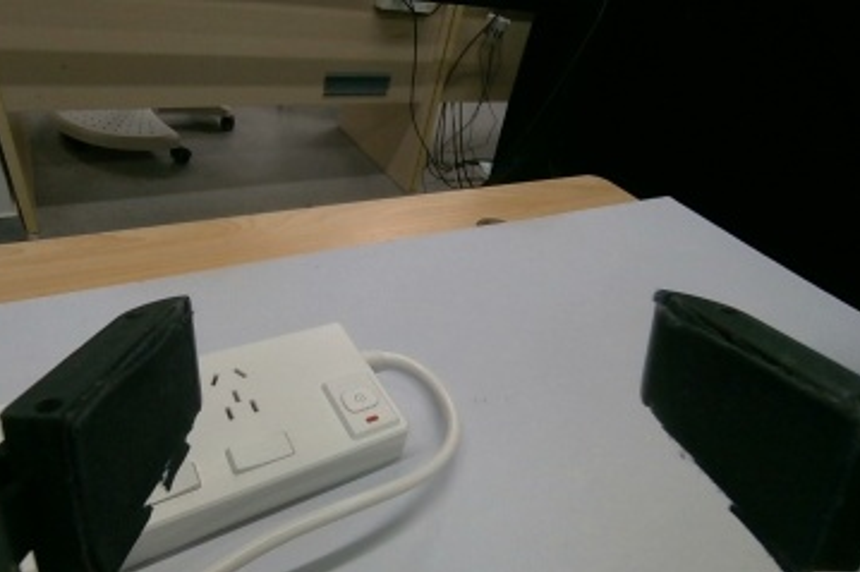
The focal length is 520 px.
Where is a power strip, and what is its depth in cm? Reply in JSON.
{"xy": [300, 424], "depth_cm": 26.0}
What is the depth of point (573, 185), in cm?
66.1
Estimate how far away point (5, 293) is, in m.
0.358
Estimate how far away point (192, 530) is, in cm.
22.5
